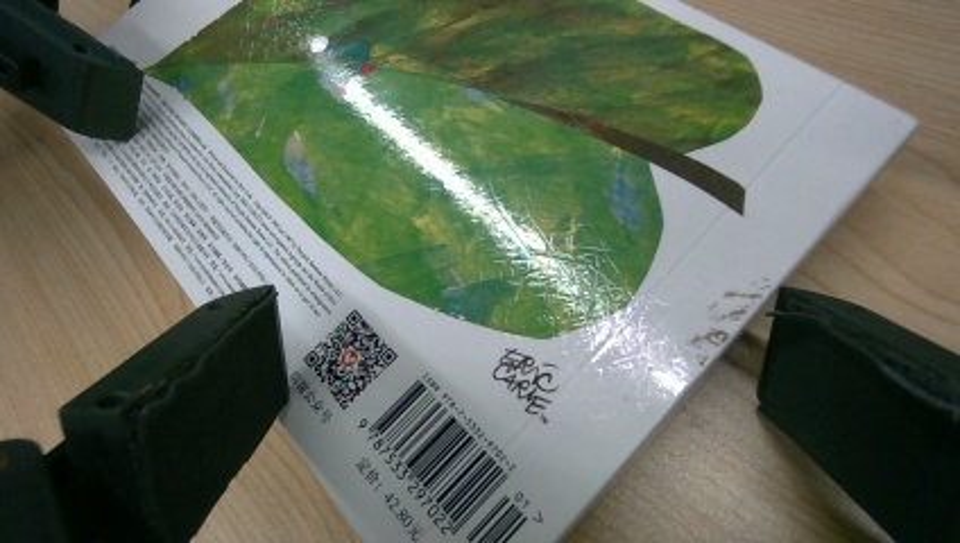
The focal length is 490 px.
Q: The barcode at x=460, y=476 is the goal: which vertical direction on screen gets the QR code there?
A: Down.
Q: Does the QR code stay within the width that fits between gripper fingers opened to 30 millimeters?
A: Yes.
